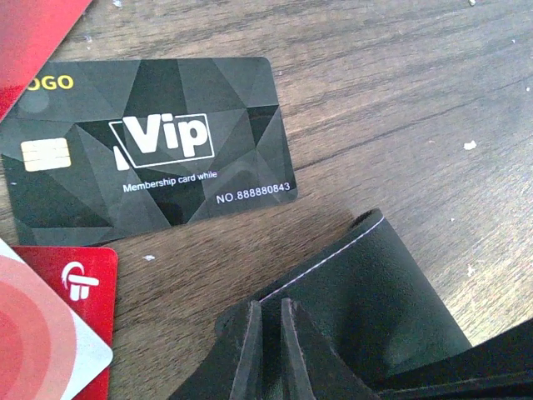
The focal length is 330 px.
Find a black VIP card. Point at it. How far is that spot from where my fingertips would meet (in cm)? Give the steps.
Where the fingertips would meet: pixel (271, 321), depth ≈ 9.5 cm
Black VIP card: pixel (121, 149), depth ≈ 9.8 cm
Forward = object depth - fingertip depth = 9.8 - 9.5 = 0.3 cm
Right of the fingertips ≈ -4.5 cm
Down from the fingertips ≈ -5.1 cm
Straight-line distance = sqrt(forward^2 + right^2 + down^2) = sqrt(0.3^2 + (-4.5)^2 + (-5.1)^2) = 6.8 cm
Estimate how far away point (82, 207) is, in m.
0.093
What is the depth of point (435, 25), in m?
0.156
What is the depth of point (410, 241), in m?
0.138
